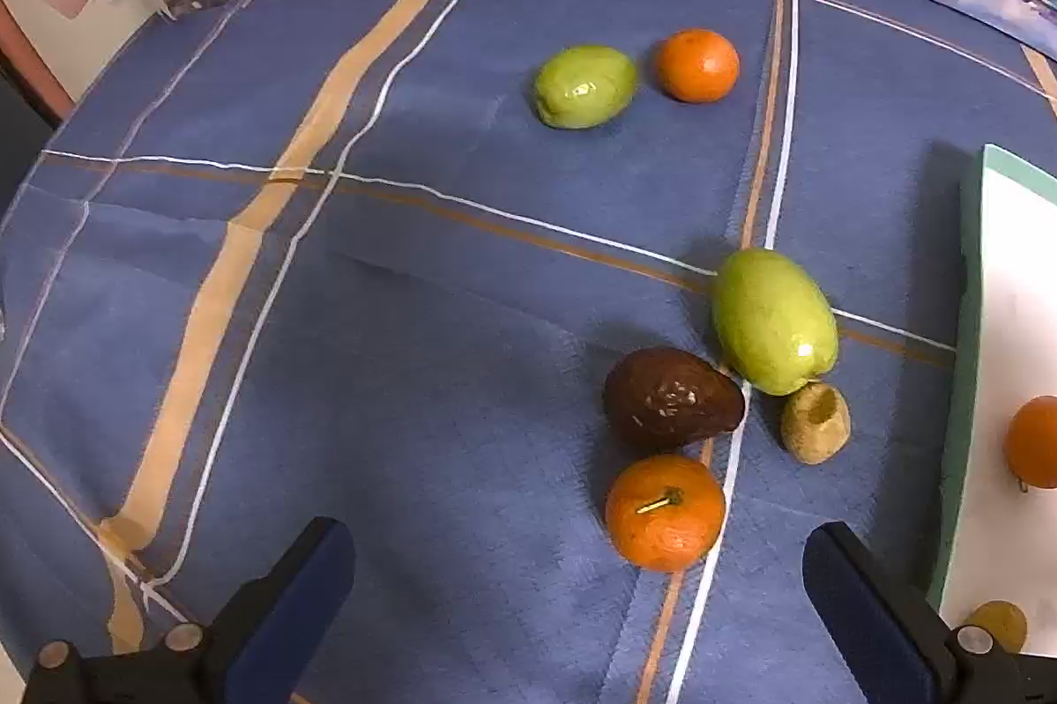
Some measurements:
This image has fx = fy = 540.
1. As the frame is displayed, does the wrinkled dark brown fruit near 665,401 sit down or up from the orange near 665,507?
Up.
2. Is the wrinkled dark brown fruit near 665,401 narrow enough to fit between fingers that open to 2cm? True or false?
False.
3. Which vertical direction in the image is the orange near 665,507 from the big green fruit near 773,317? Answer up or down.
Down.
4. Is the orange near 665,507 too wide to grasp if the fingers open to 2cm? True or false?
True.
